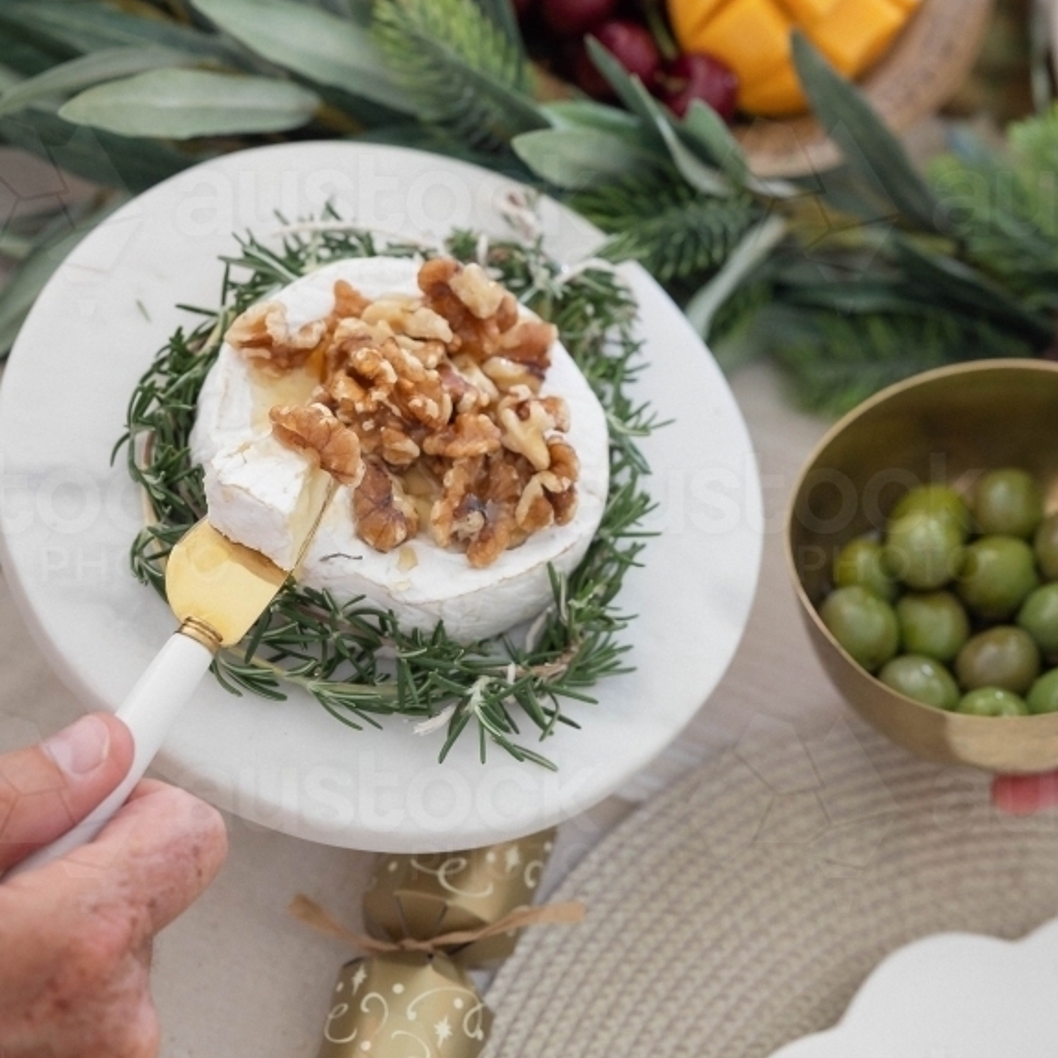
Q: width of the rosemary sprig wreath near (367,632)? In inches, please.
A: 5.8 inches
